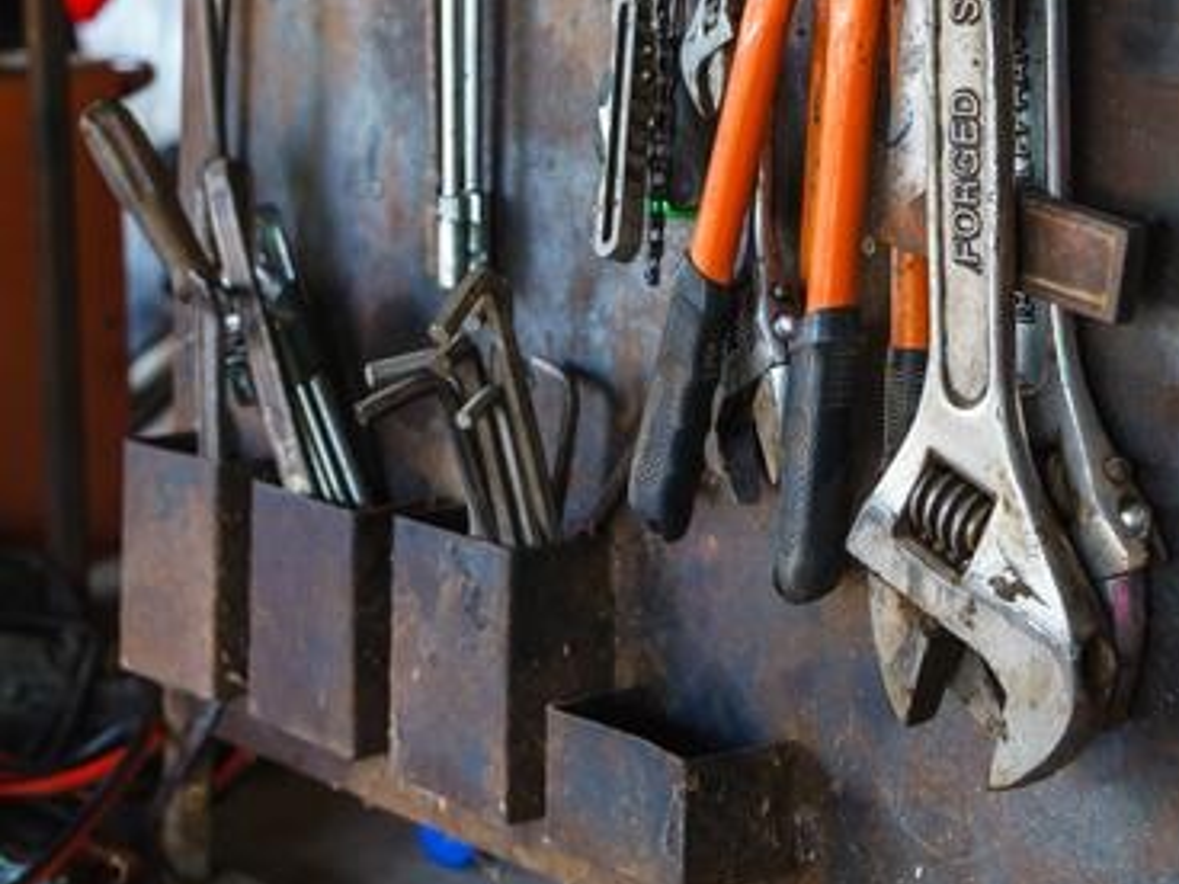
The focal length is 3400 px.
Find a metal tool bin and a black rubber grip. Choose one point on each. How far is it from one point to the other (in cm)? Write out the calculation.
Metal tool bin: pixel (187, 568), depth ≈ 171.9 cm
Black rubber grip: pixel (818, 453), depth ≈ 138.1 cm
Offset in the image plane ≈ 32.2 cm
Depth offset = 171.9 − 138.1 = 33.8 cm
Distance = √(offset in the image plane² + depth offset²) = √(32.2² + 33.8²) = 46.7 cm
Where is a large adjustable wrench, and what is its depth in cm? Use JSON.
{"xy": [975, 408], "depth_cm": 134.5}
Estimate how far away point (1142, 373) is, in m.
1.35
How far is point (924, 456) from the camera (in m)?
1.37
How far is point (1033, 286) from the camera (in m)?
1.34
